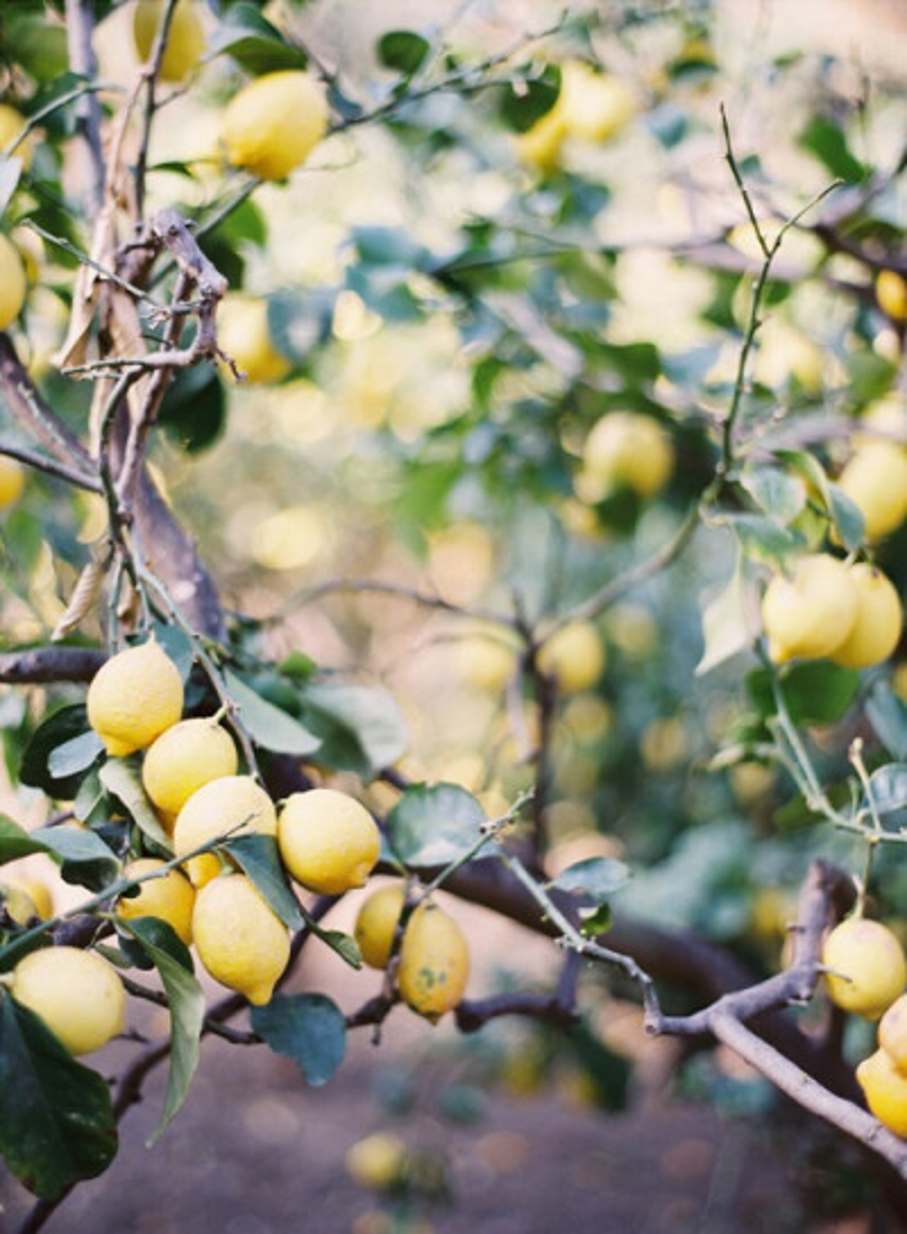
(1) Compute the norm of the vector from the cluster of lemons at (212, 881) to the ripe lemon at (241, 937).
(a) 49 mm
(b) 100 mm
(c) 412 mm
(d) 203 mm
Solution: a
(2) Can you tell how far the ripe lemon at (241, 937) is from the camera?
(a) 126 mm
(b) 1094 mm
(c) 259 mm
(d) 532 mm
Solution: b
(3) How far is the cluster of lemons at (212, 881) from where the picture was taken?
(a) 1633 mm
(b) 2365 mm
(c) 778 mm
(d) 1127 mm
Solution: d
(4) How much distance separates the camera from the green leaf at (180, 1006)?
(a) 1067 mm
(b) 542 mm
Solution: a
